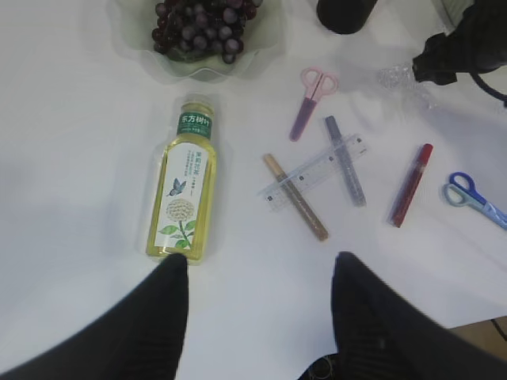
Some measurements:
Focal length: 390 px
(1) Sideways move to line up with the bottle, please.
Solution: About 0.076 m left, I think.
(2) How much farther forward along the approach axis is the bottle than the fingertips?
Solution: 0.282 m ahead.
